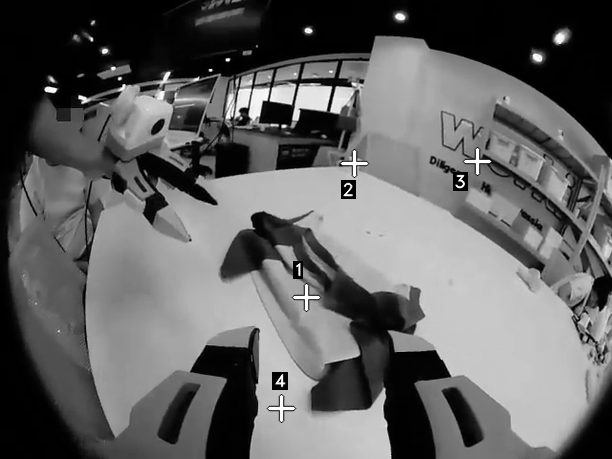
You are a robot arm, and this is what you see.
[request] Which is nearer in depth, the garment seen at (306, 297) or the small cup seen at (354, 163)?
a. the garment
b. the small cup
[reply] a. the garment
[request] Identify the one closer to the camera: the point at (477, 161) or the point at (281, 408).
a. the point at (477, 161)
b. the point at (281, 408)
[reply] b. the point at (281, 408)
